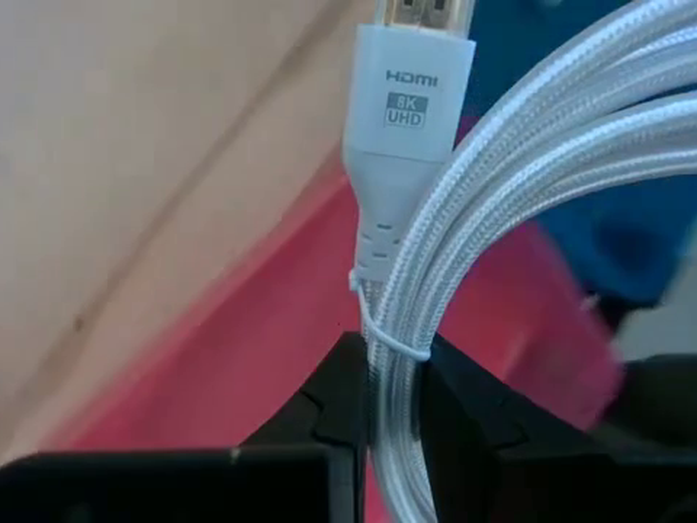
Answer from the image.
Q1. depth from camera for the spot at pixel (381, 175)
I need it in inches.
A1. 3.7

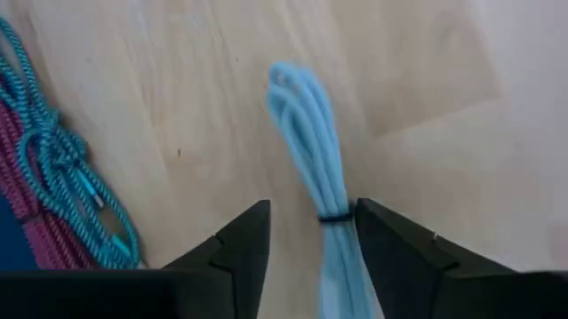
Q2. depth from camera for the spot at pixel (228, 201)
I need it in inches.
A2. 5.2

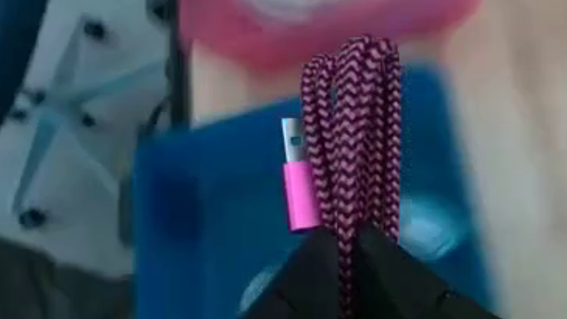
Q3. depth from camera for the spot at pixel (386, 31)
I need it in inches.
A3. 11.9

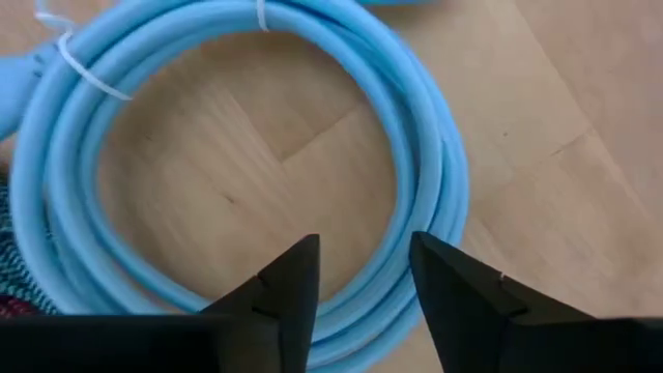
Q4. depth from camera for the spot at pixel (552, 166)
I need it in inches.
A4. 4.0

